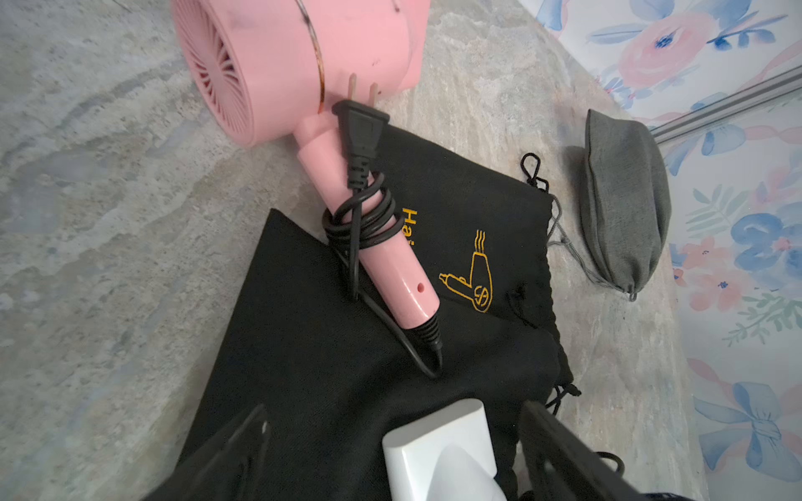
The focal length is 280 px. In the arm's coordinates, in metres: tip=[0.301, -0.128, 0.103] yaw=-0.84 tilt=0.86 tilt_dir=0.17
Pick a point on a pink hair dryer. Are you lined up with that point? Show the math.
Pink hair dryer: at (280, 58)
Spot straight below the gripper: (319, 376)
Gap right in the image ≈ -0.045 m
Gap up in the image ≈ 0.134 m
Image right, in the arm's axes = (cos(yaw), sin(yaw)) = (cos(-0.84), sin(-0.84)) = (0.667, -0.745)
Image up, in the arm's axes = (-sin(yaw), cos(yaw)) = (0.745, 0.667)
Move = gap right · image right + gap up · image up = -0.045 · (0.667, -0.745) + 0.134 · (0.745, 0.667) = (0.070, 0.123) m
Goal = tip + move = (0.301, -0.128) + (0.070, 0.123) = (0.371, -0.005) m
Length of the move = √(0.070² + 0.123²) = 0.142 m
Lined up (within 0.02 m)? 0.142 ≥ 0.02, so no
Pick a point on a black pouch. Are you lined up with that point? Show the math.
Black pouch: at (477, 216)
Spot straight below the gripper: (319, 376)
Gap right in the image ≈ 0.143 m
Gap up in the image ≈ 0.120 m
Image right, in the arm's axes = (cos(yaw), sin(yaw)) = (cos(-0.84), sin(-0.84)) = (0.667, -0.745)
Image up, in the arm's axes = (-sin(yaw), cos(yaw)) = (0.745, 0.667)
Move = gap right · image right + gap up · image up = 0.143 · (0.667, -0.745) + 0.120 · (0.745, 0.667) = (0.185, -0.026) m
Goal = tip + move = (0.301, -0.128) + (0.185, -0.026) = (0.486, -0.154) m
Length of the move = √(0.185² + (-0.026)²) = 0.187 m
Lined up (within 0.02 m)? 0.187 ≥ 0.02, so no
